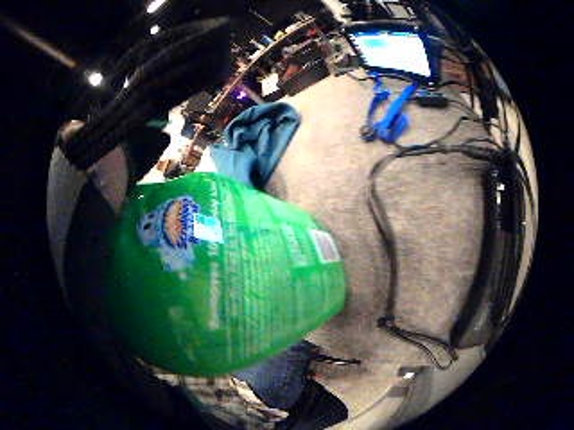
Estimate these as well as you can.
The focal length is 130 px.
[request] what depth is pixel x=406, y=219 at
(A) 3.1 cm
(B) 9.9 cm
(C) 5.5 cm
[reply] B
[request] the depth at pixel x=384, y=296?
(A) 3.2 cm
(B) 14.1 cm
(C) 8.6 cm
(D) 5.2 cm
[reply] C
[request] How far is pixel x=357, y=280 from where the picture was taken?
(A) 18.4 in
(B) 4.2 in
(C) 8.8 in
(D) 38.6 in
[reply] B
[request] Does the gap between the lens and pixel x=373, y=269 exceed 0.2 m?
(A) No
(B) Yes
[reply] A
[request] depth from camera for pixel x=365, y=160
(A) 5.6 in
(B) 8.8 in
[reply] A
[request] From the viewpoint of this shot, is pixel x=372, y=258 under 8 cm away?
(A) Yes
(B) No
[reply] B
